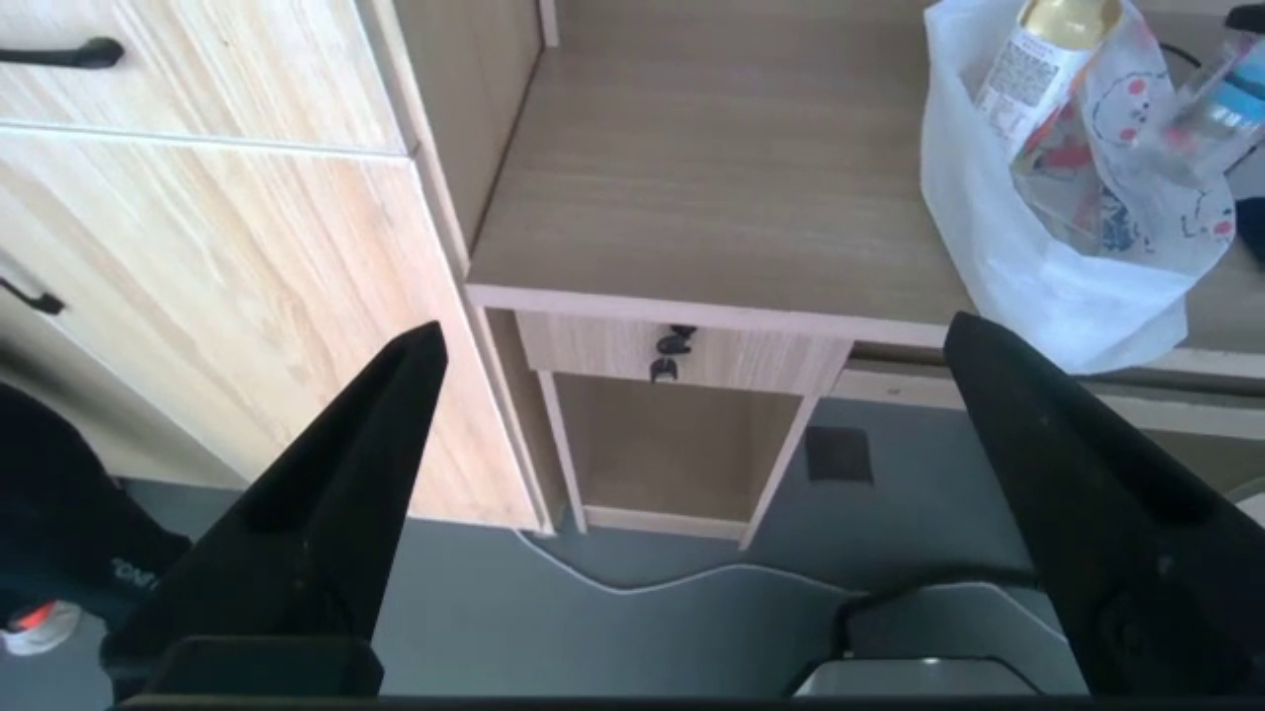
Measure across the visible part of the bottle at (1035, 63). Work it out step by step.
Physical size ≈ 6.1 cm
Edge pixels: (1007, 45), (1073, 87)
Size in the image = sqrt((1073 - 1007)^2 + (87 - 45)^2) = 78 px
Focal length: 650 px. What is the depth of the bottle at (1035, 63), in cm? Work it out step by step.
Distance = focal length * physical size / size in the image = 650 * 6.1 / 78 = 50.8 cm
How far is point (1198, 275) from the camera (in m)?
0.393
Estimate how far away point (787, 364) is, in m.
0.579
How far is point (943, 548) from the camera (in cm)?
112.5
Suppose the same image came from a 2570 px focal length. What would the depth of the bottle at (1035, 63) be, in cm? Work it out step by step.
Distance = focal length * physical size / size in the image = 2570 * 6.1 / 78 = 201.0 cm
